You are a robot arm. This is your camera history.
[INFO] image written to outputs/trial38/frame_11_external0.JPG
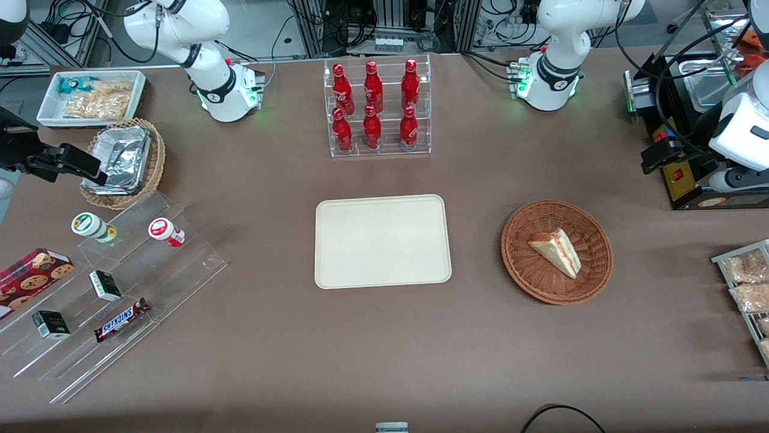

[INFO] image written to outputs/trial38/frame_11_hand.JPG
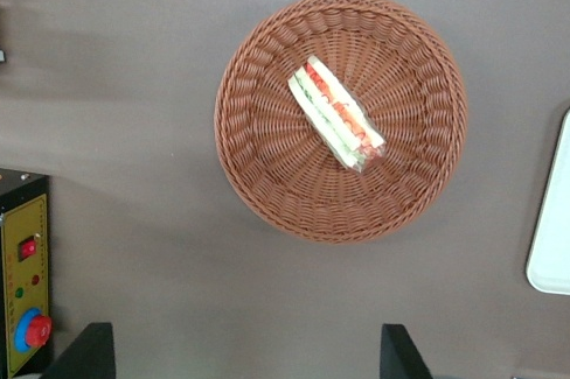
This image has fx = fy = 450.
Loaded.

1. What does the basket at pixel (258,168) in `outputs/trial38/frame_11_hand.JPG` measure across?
I'd estimate 0.29 m.
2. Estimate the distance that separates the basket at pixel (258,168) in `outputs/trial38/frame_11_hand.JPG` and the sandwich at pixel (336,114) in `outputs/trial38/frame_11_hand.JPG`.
Best guess: 0.14 m.
